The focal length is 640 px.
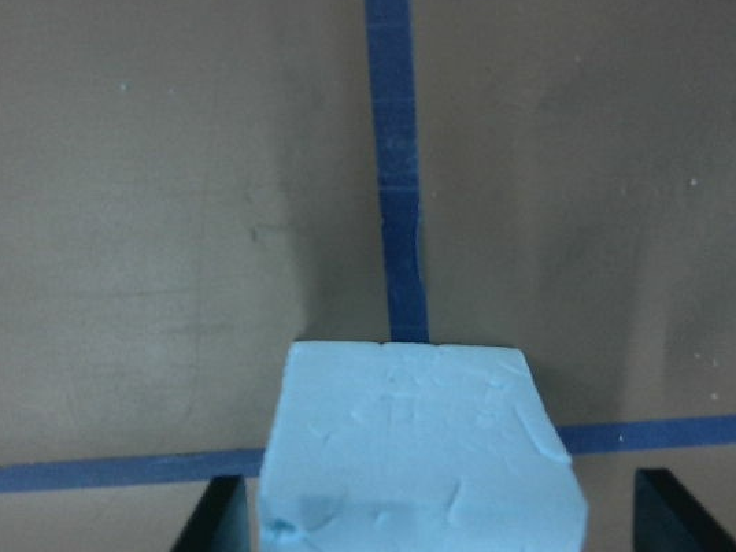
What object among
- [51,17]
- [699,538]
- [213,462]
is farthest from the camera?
[213,462]

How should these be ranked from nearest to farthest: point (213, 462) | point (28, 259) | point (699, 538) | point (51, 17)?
point (699, 538) → point (51, 17) → point (28, 259) → point (213, 462)

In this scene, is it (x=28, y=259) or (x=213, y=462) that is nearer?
(x=28, y=259)

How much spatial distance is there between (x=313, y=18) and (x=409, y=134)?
0.03 metres

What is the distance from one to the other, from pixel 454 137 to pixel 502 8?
0.03 m

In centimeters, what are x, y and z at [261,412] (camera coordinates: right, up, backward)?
(-2.9, -3.8, -17.8)

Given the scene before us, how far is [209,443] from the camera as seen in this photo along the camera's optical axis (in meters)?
0.18

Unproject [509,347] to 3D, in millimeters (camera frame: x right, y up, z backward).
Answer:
(37, -19, -169)

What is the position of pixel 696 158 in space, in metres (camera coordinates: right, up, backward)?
(0.079, 0.028, -0.149)

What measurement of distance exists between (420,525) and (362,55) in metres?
0.10

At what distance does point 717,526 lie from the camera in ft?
0.38

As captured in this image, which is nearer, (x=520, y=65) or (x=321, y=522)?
(x=321, y=522)

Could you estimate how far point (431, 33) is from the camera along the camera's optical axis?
14.0 cm

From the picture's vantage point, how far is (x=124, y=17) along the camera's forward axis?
0.14 m

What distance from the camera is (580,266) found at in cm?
16.0

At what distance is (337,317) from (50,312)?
7.4 cm

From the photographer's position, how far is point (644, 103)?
5.68 inches

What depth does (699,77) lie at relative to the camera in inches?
5.59

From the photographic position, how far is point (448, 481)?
0.12 meters

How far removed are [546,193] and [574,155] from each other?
1.1 cm

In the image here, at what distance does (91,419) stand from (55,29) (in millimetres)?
102

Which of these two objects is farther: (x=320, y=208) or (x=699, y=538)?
(x=320, y=208)

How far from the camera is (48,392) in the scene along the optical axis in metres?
0.18
